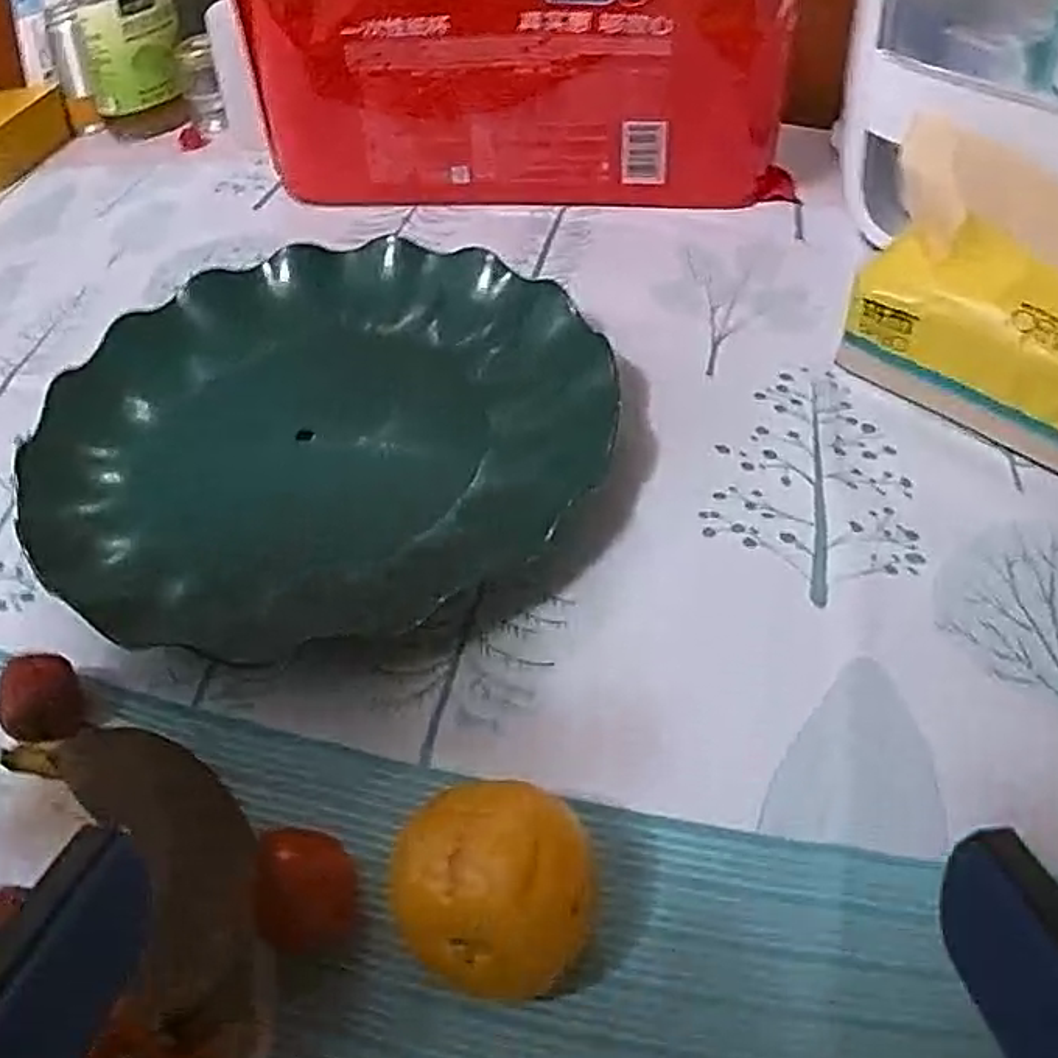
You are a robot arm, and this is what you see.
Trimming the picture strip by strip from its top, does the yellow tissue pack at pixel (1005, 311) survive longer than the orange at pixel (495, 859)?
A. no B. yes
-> A.
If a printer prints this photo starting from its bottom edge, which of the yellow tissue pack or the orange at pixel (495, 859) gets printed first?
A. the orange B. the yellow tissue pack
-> A.
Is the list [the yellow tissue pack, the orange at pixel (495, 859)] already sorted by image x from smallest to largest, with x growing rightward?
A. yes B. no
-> B.
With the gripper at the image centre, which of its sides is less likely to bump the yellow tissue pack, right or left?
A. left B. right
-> A.
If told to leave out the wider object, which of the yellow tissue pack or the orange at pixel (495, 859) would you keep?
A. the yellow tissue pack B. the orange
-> B.
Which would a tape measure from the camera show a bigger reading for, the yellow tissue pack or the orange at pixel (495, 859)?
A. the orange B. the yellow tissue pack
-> B.
